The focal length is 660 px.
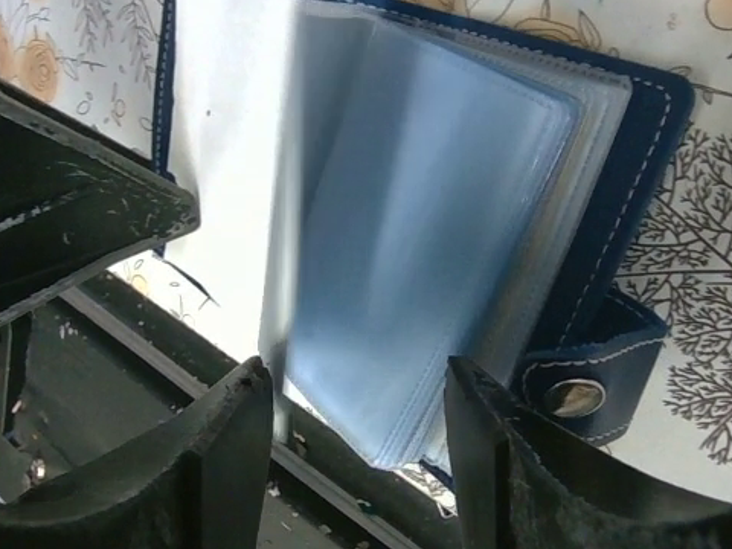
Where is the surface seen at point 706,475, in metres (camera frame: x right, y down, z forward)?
(0.075, 0.044, 0.143)

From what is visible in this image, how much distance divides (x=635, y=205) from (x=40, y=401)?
27.6cm

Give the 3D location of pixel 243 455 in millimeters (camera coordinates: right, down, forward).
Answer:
(-21, 30, 110)

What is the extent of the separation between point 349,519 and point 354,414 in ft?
0.203

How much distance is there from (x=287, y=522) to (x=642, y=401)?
0.416ft

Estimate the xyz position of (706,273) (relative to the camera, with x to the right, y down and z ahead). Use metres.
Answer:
(0.071, 0.000, 0.138)

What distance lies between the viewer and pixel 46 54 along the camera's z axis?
0.267m

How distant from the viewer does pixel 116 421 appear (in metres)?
0.270

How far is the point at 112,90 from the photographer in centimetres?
24.6

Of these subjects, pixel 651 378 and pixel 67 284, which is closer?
pixel 651 378

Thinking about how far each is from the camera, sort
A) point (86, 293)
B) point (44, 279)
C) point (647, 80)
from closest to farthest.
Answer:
point (647, 80), point (44, 279), point (86, 293)

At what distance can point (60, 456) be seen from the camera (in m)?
0.294

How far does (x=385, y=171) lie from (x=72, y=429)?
0.707 feet

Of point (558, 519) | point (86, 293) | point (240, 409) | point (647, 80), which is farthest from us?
point (86, 293)

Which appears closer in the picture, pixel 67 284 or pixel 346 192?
pixel 346 192

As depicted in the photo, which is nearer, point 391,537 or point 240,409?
point 240,409

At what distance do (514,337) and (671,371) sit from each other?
3.7 centimetres

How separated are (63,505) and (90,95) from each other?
22.1 centimetres

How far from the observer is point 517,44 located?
0.154 meters

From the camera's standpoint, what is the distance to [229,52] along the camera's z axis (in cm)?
19.3

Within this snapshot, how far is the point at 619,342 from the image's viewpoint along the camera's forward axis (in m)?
0.133

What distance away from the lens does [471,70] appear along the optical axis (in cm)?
13.1

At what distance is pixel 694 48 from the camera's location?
135mm
